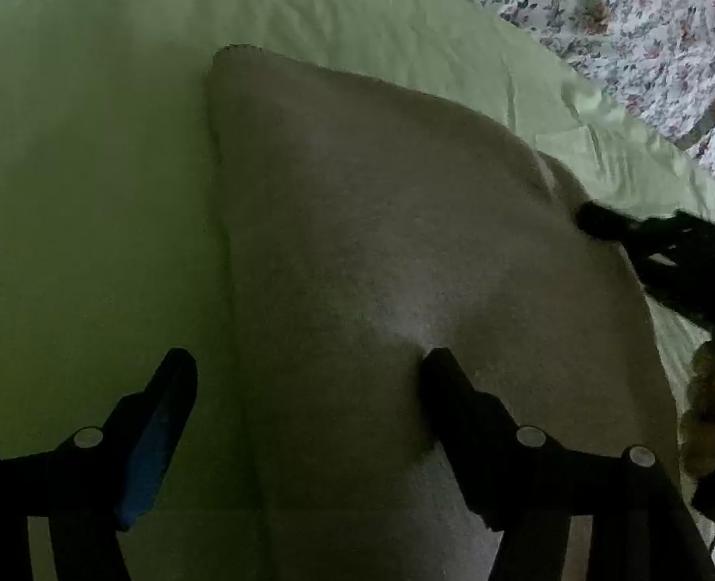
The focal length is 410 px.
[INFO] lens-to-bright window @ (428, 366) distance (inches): not in view
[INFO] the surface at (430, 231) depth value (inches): 5.8
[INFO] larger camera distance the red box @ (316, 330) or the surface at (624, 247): not found
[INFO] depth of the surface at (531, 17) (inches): 15.9
